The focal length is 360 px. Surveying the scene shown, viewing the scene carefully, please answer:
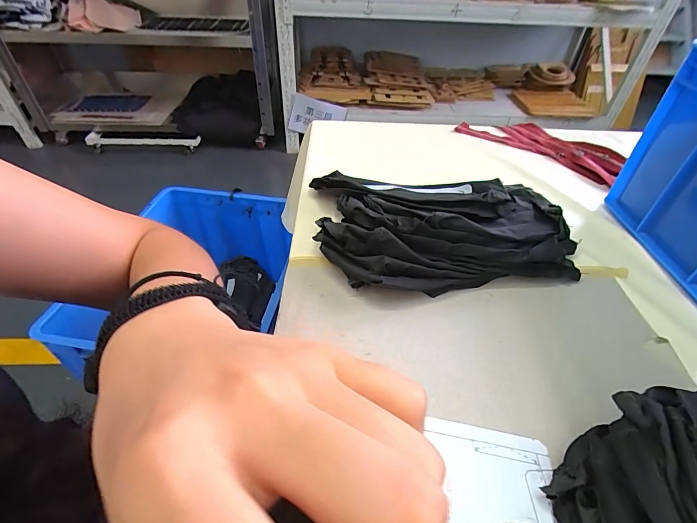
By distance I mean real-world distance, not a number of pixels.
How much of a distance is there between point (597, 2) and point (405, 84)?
41.92 inches

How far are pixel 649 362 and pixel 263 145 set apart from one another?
2.211m

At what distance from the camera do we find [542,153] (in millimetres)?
620

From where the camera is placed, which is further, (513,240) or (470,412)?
(513,240)

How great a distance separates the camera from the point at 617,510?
0.202 m

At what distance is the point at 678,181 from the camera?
0.409m

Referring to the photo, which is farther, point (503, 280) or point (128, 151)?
point (128, 151)

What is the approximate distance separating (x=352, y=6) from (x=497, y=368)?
1.862 metres

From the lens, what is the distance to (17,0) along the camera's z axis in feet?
5.626

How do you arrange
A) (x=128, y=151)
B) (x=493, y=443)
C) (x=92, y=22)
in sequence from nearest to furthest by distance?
(x=493, y=443) < (x=92, y=22) < (x=128, y=151)

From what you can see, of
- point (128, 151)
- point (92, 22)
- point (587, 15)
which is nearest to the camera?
point (92, 22)

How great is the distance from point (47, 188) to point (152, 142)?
2.267 meters

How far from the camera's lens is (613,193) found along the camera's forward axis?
0.502 metres

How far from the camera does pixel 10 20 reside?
174.4 centimetres

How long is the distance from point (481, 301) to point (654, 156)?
0.318 meters

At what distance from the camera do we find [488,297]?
1.209ft

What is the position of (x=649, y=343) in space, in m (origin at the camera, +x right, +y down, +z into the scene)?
(0.280, 0.076, 0.330)

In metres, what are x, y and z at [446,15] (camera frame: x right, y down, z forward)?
(0.512, -1.278, 1.845)

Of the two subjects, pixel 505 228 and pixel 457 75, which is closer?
pixel 505 228

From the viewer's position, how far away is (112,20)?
5.714 feet

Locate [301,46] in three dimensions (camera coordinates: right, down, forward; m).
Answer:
(-0.274, -1.257, 2.079)

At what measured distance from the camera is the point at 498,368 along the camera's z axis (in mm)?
310

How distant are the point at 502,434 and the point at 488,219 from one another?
0.228 metres
